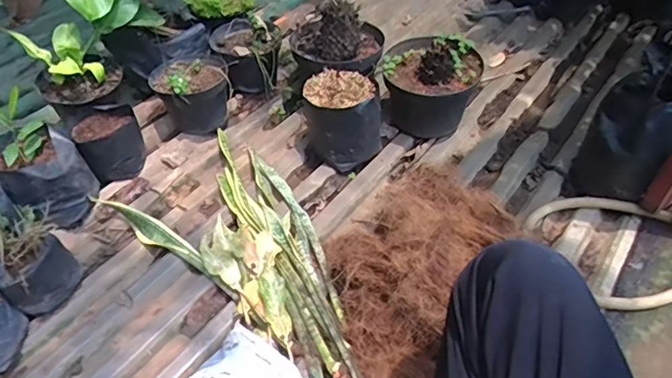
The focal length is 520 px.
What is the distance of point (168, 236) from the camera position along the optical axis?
95.1 cm

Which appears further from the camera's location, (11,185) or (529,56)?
(529,56)

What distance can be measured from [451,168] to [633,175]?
342mm

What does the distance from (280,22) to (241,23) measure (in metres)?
0.273

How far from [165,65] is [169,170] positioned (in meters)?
0.256

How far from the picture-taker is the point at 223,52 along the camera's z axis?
1243mm

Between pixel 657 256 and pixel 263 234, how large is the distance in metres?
0.705

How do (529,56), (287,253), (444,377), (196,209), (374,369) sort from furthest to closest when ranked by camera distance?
1. (529,56)
2. (196,209)
3. (287,253)
4. (374,369)
5. (444,377)

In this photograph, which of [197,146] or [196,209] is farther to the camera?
[197,146]

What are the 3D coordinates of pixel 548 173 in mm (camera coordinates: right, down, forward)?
(445, -32, 1093)

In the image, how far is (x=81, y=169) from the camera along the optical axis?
97.4cm

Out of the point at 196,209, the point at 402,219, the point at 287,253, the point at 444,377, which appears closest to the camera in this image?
the point at 444,377

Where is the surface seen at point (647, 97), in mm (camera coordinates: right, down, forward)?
(569, -167, 958)

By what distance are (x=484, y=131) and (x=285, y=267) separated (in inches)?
23.48

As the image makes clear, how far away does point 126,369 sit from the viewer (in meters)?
0.803

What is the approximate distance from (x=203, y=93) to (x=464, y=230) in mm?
666

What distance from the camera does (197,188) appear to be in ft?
3.565

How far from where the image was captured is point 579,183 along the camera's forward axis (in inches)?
39.98

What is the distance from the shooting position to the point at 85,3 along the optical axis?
1.023 m

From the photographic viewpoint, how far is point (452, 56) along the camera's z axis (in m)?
1.118

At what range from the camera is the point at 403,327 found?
72.2 centimetres

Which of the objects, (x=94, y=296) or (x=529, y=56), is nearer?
(x=94, y=296)

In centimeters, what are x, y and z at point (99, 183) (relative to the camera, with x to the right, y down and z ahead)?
(-46.6, -1.0, 102.1)
